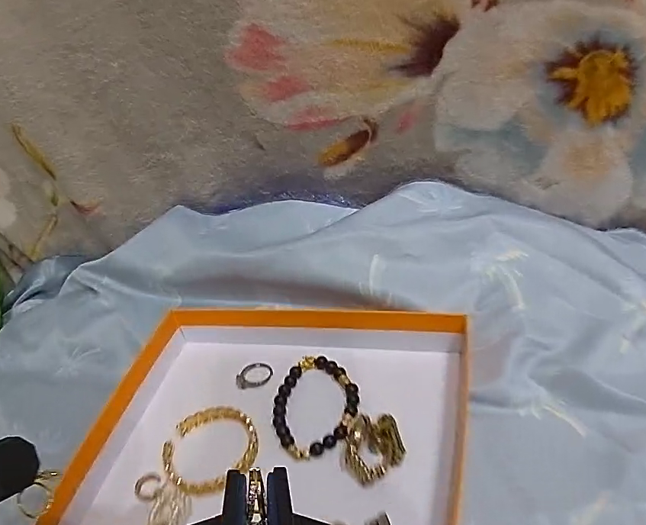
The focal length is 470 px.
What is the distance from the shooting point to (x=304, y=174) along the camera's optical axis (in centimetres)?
38.6

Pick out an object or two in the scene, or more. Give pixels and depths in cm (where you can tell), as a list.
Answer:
- silver ring [255,375]
- gold pendant [377,444]: 23.3 cm
- small gold earring [255,500]
- small gold hoop [36,495]
- floral blanket [118,48]: 32.3 cm
- pale blue sheet [635,429]: 21.5 cm

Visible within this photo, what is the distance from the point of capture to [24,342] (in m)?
0.374

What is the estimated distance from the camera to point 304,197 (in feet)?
1.286

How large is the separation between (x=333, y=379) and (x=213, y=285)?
126mm

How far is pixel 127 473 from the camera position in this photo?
0.245 meters

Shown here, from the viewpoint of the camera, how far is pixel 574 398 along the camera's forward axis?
24.5 cm

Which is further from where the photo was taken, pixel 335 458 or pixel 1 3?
pixel 1 3

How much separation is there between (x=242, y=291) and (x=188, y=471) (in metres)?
0.144

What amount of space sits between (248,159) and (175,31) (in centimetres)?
12.4

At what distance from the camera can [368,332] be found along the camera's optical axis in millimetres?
295

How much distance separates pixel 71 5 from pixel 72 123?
0.370 feet

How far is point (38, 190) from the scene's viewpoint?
0.424m

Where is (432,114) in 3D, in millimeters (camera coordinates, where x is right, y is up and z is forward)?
(82, 112, 334)

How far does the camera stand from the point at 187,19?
11.98 inches

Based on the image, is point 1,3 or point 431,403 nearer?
point 431,403

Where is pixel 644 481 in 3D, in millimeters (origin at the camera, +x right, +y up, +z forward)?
(177, -101, 189)
